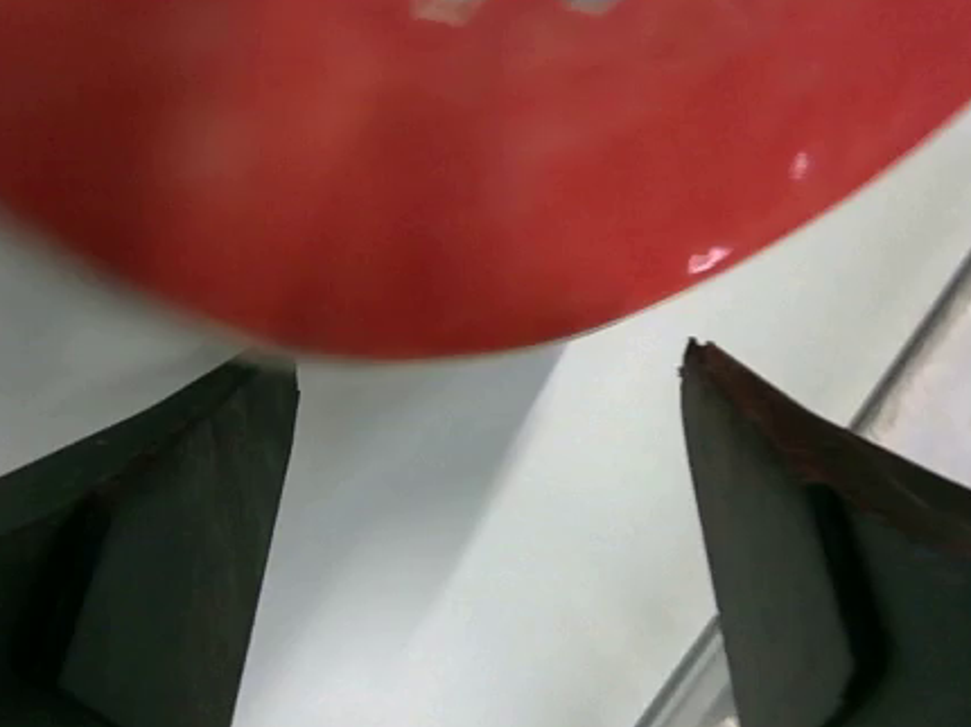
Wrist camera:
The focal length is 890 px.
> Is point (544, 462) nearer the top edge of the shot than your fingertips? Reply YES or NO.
NO
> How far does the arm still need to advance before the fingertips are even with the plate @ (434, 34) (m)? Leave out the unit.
0.030
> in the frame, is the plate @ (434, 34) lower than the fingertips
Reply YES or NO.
NO
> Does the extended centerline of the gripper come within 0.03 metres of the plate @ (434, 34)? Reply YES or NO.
NO
